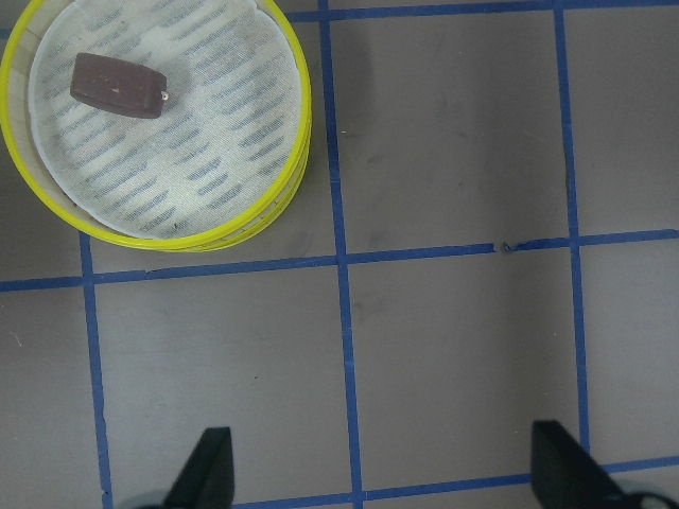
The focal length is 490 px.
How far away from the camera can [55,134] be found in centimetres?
37.1

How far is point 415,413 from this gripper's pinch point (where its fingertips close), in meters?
0.353

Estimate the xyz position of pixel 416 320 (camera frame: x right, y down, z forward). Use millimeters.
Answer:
(70, 69, 490)

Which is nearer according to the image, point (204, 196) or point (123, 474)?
point (204, 196)

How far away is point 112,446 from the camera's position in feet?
1.553

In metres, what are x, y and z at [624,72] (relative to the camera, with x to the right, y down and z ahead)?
(0.283, -0.182, 0.496)

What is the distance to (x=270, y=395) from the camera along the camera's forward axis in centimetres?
48.2

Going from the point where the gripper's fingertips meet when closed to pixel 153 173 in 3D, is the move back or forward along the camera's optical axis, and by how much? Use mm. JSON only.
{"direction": "forward", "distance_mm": 224}

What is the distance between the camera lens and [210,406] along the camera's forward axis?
0.478 m

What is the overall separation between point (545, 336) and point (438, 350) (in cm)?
11.1

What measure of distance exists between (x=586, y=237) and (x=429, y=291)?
0.557ft

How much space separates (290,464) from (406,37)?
43.7 centimetres

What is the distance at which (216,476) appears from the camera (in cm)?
12.6

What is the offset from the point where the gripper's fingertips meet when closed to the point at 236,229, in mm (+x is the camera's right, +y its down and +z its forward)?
(-91, -76, 197)

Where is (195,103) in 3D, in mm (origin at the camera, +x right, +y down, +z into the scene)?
(-118, -116, 385)

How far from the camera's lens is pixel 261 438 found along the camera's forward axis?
48.2 centimetres

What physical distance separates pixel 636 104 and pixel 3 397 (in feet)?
2.252

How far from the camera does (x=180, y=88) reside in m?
0.384

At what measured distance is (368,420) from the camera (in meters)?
0.489

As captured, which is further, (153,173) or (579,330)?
(579,330)

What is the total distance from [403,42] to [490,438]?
0.406 metres

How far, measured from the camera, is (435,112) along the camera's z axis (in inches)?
19.10

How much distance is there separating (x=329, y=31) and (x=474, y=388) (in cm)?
38.2

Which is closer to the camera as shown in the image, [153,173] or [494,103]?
[153,173]

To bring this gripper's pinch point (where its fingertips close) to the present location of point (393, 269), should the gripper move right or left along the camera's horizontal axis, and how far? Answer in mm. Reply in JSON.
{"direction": "right", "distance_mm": 36}
